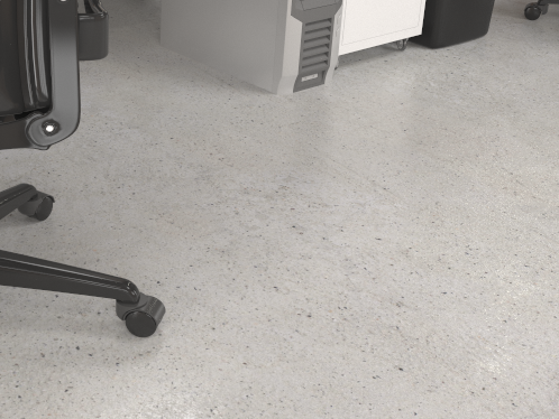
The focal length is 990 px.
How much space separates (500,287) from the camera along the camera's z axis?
6.17ft

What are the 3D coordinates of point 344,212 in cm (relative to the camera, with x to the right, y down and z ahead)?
(13, 0, 210)

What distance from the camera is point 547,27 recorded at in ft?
11.4

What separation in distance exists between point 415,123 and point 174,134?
2.06 ft

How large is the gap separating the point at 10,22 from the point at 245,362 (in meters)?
0.67

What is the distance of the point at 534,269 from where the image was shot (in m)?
1.95

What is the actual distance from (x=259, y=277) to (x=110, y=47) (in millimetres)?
1367

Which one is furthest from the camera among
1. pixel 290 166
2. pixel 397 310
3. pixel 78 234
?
pixel 290 166

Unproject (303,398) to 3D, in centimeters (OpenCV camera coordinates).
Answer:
(3, 28, 154)

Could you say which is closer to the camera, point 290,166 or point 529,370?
point 529,370

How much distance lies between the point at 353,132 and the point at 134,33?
97 cm

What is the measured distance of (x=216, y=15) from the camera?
279cm

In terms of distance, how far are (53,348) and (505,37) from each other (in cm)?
221

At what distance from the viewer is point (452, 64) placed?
3.04 meters

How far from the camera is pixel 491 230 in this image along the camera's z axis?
6.83ft

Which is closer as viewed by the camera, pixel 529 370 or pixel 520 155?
pixel 529 370

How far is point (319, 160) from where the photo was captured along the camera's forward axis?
2323mm

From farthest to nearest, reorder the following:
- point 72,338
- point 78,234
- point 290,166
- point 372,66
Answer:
point 372,66 → point 290,166 → point 78,234 → point 72,338

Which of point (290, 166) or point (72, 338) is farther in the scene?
point (290, 166)

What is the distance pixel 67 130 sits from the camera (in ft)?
4.16

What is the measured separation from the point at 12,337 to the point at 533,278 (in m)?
0.95

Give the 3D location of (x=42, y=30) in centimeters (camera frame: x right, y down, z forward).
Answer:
(-31, -23, 125)

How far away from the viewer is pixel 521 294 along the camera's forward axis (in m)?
1.87
